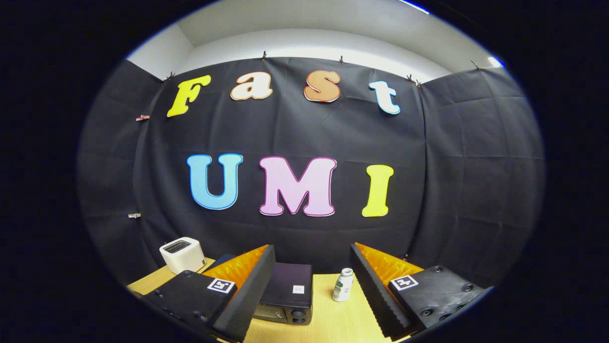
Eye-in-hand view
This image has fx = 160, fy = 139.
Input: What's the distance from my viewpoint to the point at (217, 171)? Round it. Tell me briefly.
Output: The camera is 75 cm from the point at (217, 171).
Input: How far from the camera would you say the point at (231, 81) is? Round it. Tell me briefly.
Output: Depth: 78 cm.
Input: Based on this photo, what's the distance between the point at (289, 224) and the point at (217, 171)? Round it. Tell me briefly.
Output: 48 cm
